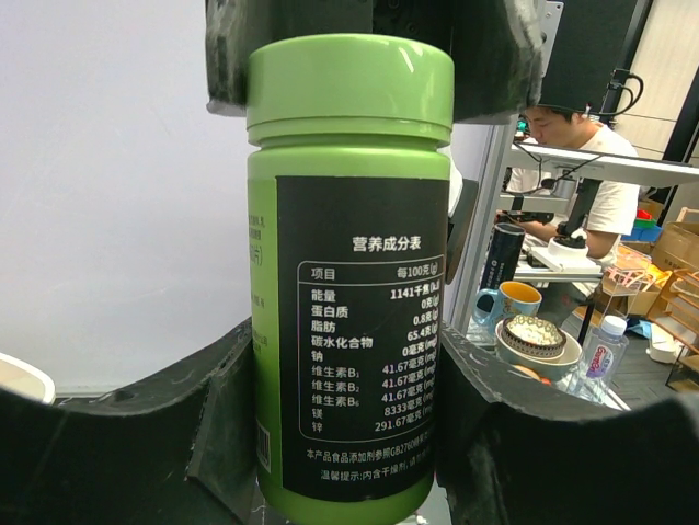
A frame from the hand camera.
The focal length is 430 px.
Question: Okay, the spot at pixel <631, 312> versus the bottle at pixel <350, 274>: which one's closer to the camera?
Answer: The bottle at pixel <350, 274> is nearer.

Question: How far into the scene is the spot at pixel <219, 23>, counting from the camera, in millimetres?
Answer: Roughly 88 mm.

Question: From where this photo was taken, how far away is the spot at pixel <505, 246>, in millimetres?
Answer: It's 936 mm away.

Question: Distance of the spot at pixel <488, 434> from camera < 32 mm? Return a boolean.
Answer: False

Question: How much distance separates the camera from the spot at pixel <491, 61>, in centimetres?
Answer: The camera is 9.6 cm from the spot at pixel <491, 61>.

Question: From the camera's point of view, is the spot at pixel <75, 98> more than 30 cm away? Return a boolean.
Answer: True

